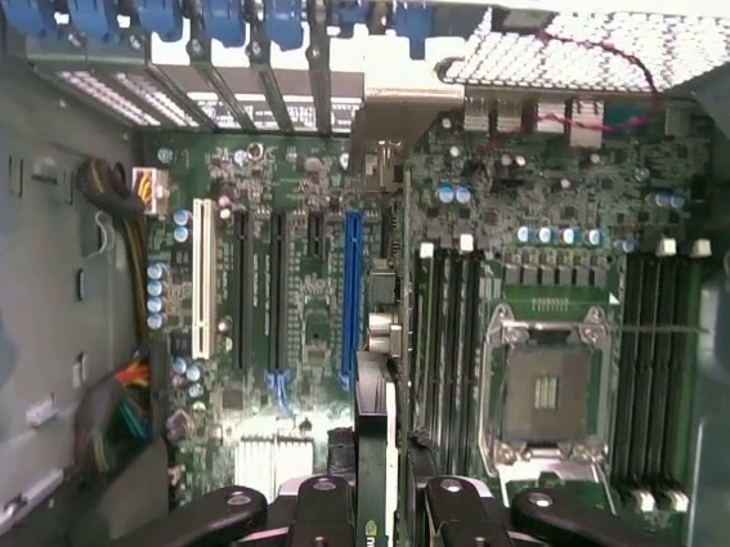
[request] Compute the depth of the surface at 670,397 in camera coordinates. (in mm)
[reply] Roughly 299 millimetres from the viewpoint.
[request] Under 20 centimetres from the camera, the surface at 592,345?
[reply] nope
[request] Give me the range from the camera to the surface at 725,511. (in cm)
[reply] Roughly 27.7 centimetres.
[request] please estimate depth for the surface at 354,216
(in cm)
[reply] It's 27.9 centimetres away.
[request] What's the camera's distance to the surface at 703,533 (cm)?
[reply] About 29.1 centimetres from the camera.
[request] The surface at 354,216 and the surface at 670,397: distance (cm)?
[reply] ~21.5 centimetres
